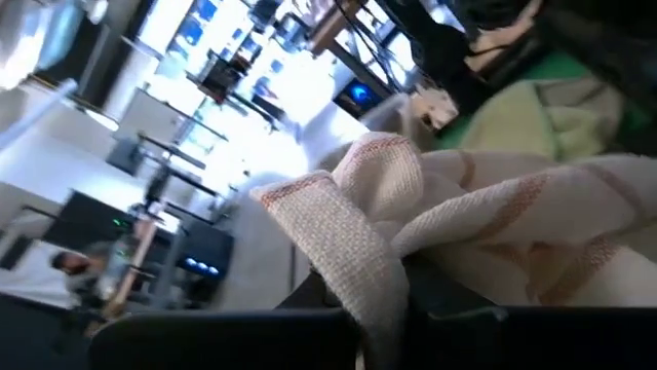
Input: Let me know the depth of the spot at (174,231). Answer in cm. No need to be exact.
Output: 366 centimetres.
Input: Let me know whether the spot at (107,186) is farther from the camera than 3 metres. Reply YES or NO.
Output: YES.
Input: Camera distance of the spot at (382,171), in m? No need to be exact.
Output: 0.10 metres.
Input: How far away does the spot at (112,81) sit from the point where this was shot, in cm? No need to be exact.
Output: 438 centimetres.
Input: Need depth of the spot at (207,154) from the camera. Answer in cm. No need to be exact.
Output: 432 centimetres.
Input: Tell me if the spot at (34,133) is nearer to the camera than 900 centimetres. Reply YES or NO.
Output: YES.
